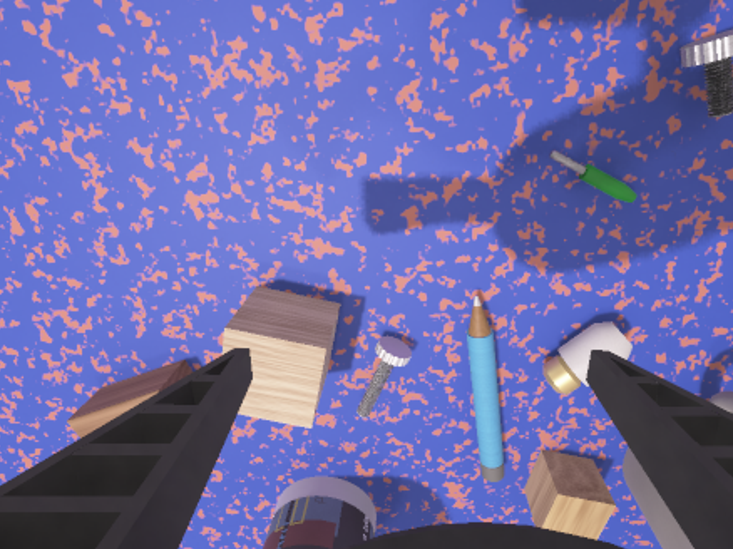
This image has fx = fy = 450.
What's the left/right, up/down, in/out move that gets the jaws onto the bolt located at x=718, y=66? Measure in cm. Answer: 12 to the right, 9 up, 8 forward
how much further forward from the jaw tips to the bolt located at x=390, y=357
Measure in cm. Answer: 9
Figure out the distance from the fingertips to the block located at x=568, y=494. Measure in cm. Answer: 17
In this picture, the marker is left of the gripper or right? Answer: right
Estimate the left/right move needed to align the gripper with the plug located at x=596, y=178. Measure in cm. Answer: 8 to the right
